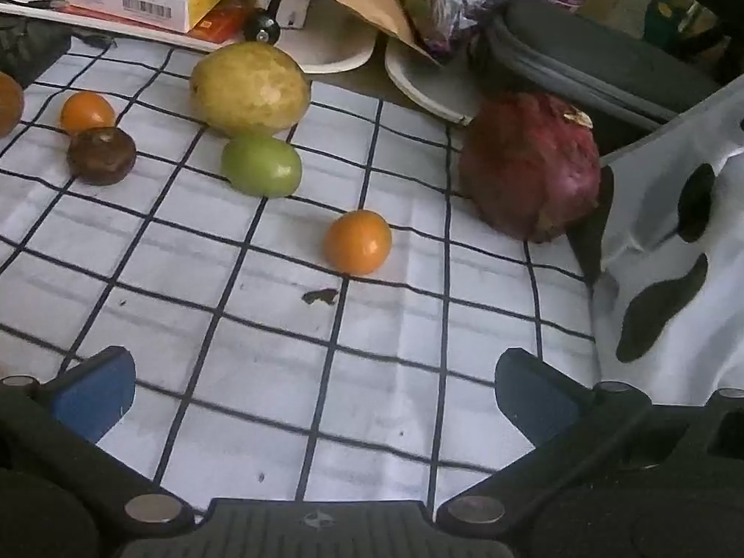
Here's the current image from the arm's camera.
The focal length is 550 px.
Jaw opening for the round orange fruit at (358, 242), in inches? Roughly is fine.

1 in.

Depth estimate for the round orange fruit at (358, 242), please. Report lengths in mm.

233 mm.

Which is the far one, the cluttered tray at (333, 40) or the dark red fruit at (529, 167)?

The cluttered tray.

